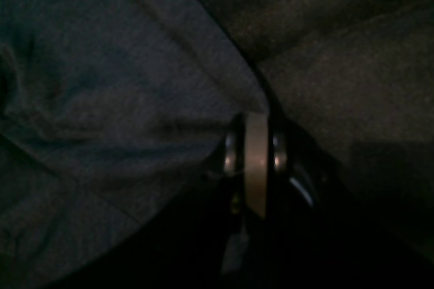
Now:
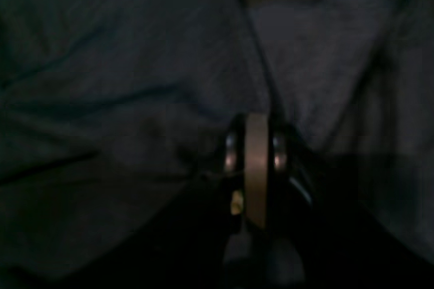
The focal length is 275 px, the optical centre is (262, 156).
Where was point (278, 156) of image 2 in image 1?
on the gripper
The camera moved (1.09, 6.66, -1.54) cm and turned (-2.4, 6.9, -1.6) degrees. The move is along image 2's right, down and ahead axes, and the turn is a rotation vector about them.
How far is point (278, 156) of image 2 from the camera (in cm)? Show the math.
In image 1: it moves with the camera, so can't triangulate
Estimated depth ≈ 9.2 cm
